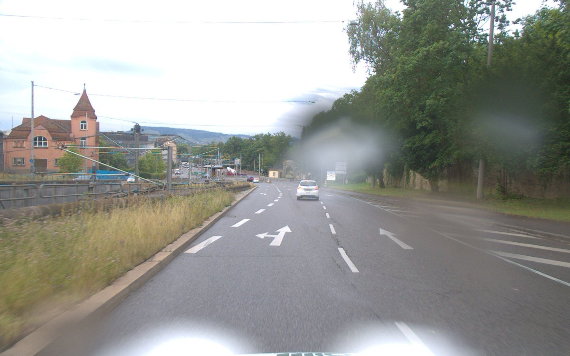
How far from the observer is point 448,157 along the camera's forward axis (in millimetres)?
33945

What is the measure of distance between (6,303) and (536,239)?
13.1 metres

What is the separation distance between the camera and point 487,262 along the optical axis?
9.41 meters

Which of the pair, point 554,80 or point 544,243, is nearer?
point 544,243

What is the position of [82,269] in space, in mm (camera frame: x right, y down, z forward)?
(-2698, 1173, 6245)

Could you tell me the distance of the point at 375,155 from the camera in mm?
53698

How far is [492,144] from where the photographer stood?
22.4 m

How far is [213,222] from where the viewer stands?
1598cm

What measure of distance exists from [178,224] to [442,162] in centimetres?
2563

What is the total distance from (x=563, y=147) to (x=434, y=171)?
16492mm

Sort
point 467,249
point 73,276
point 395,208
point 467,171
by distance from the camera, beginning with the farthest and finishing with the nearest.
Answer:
point 467,171
point 395,208
point 467,249
point 73,276

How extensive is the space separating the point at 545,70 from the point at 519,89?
203 centimetres

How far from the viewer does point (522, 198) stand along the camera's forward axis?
27.9 metres

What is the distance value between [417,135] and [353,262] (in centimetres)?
3101

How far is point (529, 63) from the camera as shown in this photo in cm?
2214

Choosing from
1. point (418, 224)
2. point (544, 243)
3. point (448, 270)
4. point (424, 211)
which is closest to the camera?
point (448, 270)

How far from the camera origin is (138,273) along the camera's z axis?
7.24 metres

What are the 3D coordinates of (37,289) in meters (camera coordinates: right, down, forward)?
(-2.65, 1.15, 5.04)

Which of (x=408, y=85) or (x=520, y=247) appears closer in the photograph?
(x=520, y=247)

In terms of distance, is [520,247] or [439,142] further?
[439,142]

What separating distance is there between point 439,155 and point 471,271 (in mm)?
26483

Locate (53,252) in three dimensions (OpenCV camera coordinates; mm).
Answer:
(-3261, 1020, 6625)

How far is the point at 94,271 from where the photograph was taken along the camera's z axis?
6.18 metres
